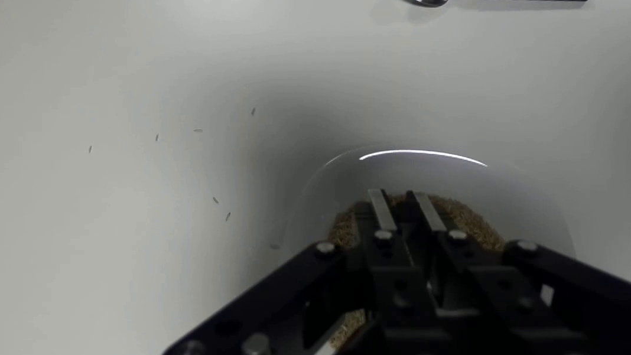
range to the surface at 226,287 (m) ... 0.336
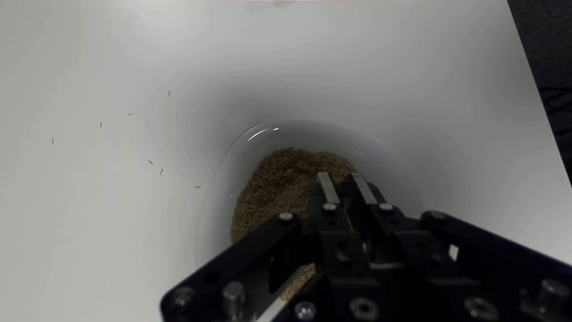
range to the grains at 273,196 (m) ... 0.326
